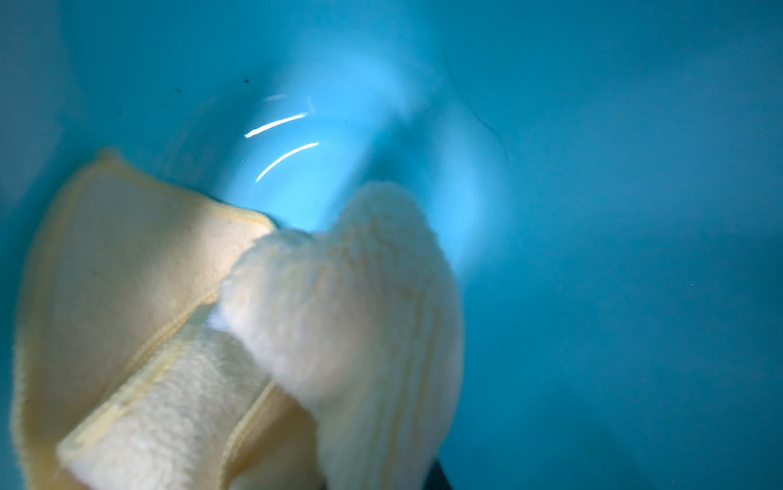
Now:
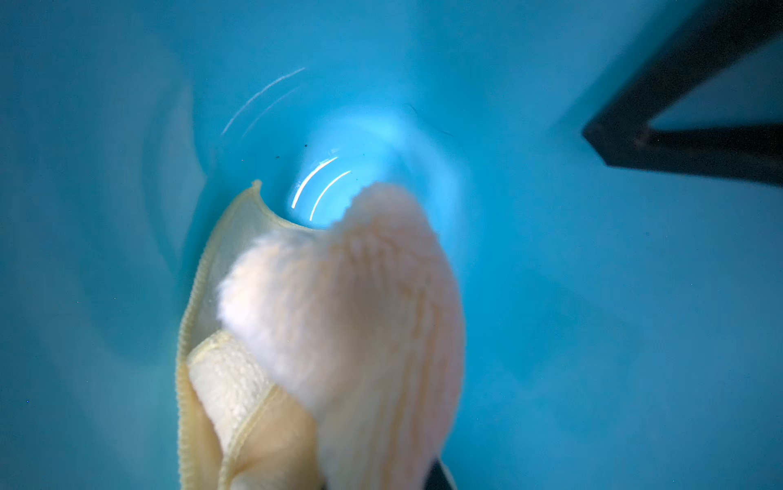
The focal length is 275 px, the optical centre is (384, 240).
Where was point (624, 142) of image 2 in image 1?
moved
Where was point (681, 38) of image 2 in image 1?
moved
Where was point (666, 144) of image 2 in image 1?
moved
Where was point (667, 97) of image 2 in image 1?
moved
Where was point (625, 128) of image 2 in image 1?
moved
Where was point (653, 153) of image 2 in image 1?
moved
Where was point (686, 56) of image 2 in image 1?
moved
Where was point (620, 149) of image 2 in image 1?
moved
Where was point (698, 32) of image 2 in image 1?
moved
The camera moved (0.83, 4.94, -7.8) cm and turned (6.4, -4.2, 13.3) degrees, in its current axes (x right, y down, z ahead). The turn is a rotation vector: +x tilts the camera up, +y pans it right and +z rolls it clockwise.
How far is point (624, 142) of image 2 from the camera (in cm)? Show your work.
Same point in image 1: it moved, so can't triangulate
Depth by eye ~ 7.8 cm
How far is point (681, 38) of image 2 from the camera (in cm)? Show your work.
Same point in image 1: it moved, so can't triangulate
Depth by eye ~ 6.0 cm
